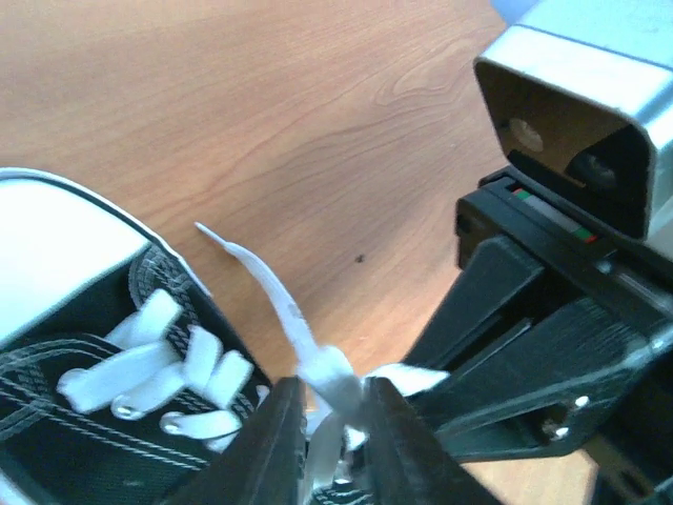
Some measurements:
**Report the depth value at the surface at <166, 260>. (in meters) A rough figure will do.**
0.15 meters from the camera.

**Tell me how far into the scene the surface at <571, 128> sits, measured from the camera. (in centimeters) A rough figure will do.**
I'd say 8 centimeters.

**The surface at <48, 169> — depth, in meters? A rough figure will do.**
It's roughly 0.18 meters from the lens.

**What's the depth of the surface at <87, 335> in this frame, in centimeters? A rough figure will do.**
The camera is 13 centimeters from the surface at <87, 335>.

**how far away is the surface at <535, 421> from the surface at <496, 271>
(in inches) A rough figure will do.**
~2 inches

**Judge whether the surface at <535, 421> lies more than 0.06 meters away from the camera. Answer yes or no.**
yes

